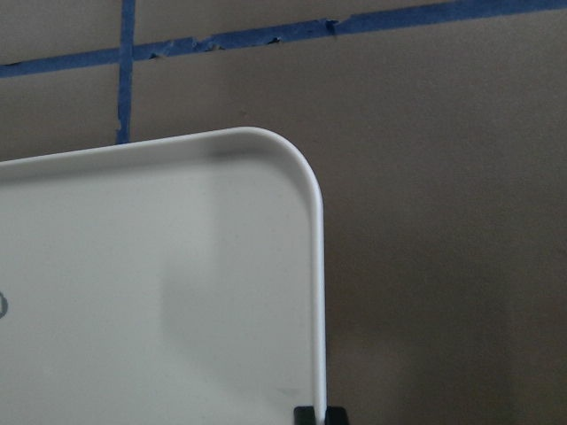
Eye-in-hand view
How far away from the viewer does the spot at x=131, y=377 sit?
0.206 m
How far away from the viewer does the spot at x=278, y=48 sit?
0.225 m
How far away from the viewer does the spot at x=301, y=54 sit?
0.221 m
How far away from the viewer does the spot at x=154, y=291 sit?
0.205 m
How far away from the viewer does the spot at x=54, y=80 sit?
0.275 m
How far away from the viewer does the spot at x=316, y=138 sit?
0.216 m
